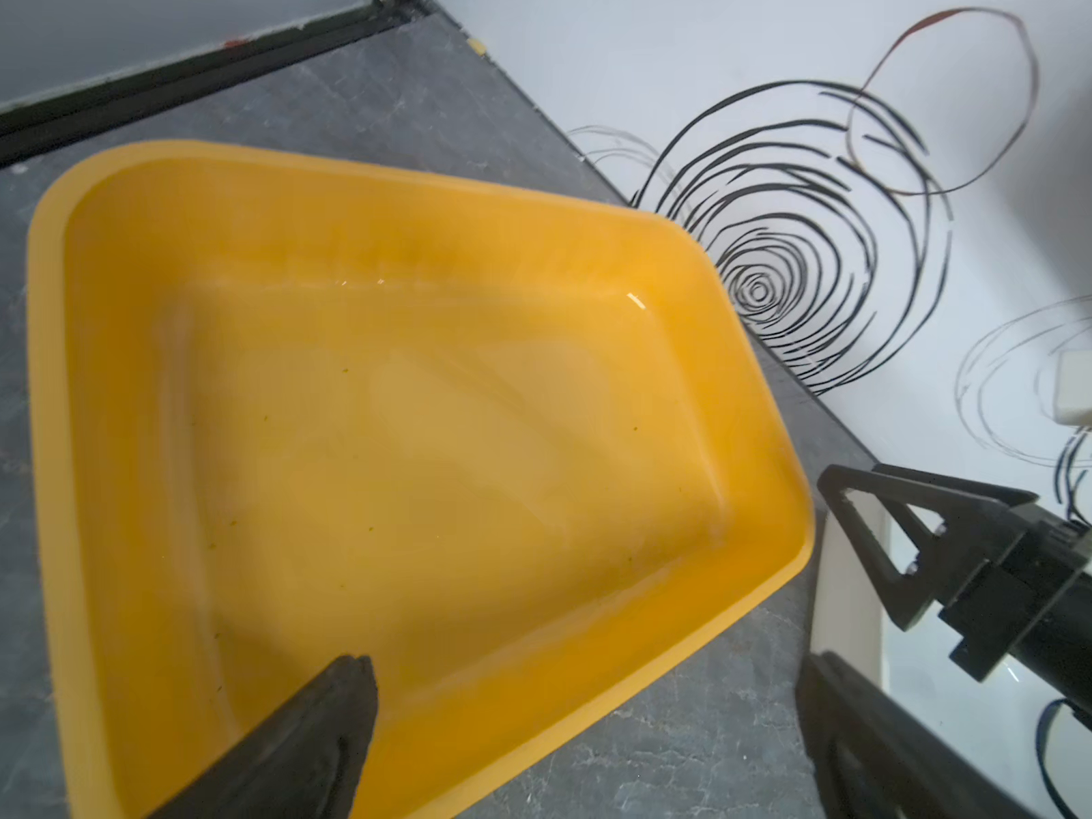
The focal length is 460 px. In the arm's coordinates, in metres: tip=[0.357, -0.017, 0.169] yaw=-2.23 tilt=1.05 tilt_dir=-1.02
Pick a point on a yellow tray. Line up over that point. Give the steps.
Yellow tray: at (407, 428)
Going straight down, the gripper lands at: (400, 669)
Gap right in the image ≈ -0.017 m
Gap up in the image ≈ 0.111 m
Image right, in the arm's axes = (cos(yaw), sin(yaw)) = (cos(-2.23), sin(-2.23)) = (-0.612, -0.790)
Image up, in the arm's axes = (-sin(yaw), cos(yaw)) = (0.790, -0.612)
Move = gap right × image right + gap up × image up = -0.017 × (-0.612, -0.790) + 0.111 × (0.790, -0.612) = (0.098, -0.055) m
Goal = tip + move = (0.357, -0.017) + (0.098, -0.055) = (0.455, -0.072) m
Distance to move = √(0.098² + (-0.055)²) = 0.112 m
Already lined up (within 0.02 m)? 0.112 ≥ 0.02, so no
